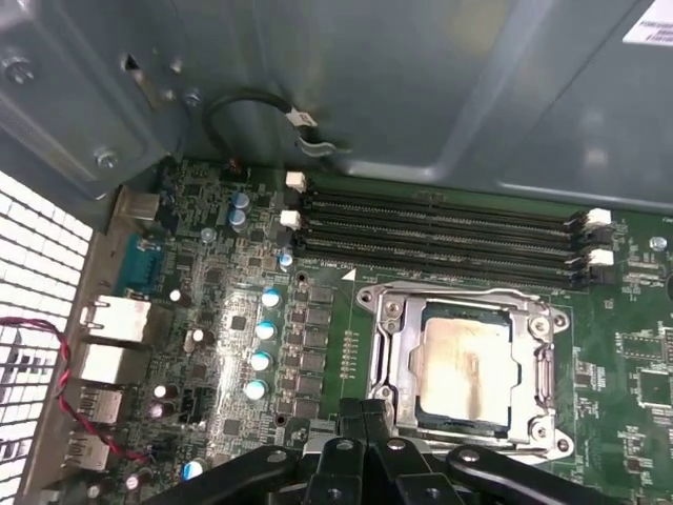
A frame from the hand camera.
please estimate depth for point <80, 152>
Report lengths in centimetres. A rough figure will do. Point <80, 152> appears at a camera distance of 14cm.
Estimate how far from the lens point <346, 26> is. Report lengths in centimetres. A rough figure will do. The depth of point <346, 26> is 13cm.
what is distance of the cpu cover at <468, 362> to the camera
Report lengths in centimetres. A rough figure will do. From the lens, the cpu cover at <468, 362> is about 19cm away.
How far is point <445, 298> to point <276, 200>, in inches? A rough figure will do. The distance from point <445, 298> to point <276, 200> is 4in.
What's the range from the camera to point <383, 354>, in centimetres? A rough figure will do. From the lens, point <383, 354> is about 19cm away.
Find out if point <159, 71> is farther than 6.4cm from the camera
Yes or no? Yes
